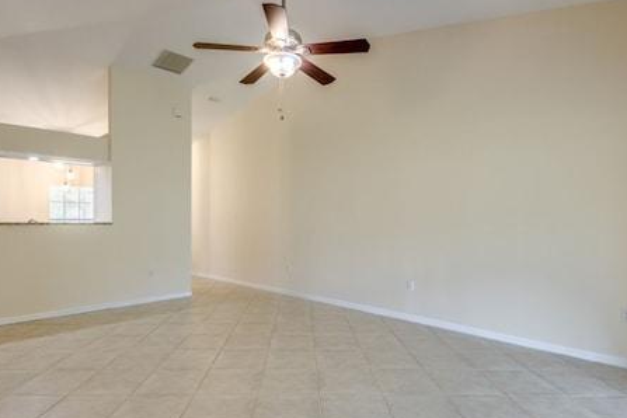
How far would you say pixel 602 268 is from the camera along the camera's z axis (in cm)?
323

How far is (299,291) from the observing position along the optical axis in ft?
19.2

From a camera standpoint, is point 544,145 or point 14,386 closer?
point 14,386

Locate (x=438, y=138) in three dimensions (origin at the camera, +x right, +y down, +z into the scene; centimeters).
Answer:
(143, -78, 432)

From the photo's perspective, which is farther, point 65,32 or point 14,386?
point 65,32

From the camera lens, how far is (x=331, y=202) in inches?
214

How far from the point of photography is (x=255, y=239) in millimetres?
6710

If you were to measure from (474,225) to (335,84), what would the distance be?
9.17 ft

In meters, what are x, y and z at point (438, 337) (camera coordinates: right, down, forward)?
(1.33, 1.38, 3.81)

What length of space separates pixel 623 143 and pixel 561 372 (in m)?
2.00

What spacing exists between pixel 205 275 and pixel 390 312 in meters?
4.81

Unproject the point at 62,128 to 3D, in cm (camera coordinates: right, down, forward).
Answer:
(-494, -154, 723)

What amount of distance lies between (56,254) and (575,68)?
6.02 meters

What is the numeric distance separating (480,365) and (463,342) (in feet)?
1.97

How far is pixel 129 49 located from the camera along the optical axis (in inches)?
186

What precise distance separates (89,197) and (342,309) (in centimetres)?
746

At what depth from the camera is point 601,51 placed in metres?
3.40

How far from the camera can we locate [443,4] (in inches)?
151

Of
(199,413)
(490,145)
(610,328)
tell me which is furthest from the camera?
(490,145)

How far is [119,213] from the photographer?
5086 millimetres

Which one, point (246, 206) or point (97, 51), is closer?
point (97, 51)

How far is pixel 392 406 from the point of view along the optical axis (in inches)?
91.1

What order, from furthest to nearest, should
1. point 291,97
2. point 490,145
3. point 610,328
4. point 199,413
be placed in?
point 291,97 > point 490,145 > point 610,328 > point 199,413
